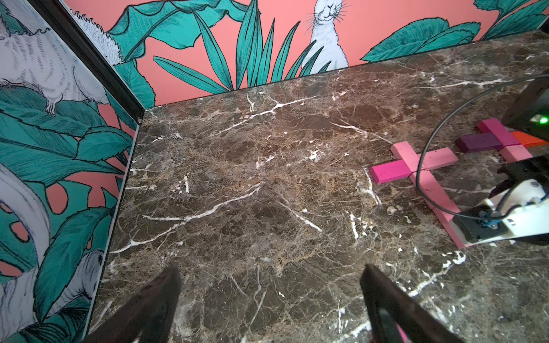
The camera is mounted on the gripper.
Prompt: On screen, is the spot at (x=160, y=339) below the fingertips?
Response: yes

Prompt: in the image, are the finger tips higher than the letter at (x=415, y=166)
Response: no

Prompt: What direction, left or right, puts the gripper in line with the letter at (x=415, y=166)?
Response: right

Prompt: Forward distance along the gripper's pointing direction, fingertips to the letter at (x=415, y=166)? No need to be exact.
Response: roughly 24 cm

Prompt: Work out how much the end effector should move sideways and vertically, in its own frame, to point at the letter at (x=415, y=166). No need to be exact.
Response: right by 26 cm, down by 7 cm

